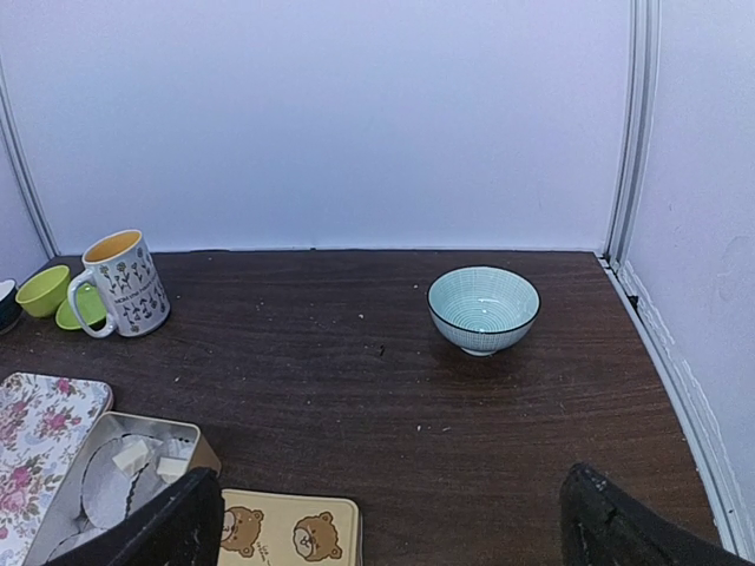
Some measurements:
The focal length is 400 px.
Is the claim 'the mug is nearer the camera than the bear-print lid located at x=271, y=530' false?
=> yes
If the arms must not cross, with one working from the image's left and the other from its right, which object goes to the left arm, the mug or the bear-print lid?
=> the mug
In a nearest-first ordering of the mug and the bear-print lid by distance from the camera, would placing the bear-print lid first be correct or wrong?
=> correct
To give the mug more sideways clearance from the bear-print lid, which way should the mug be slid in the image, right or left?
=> left
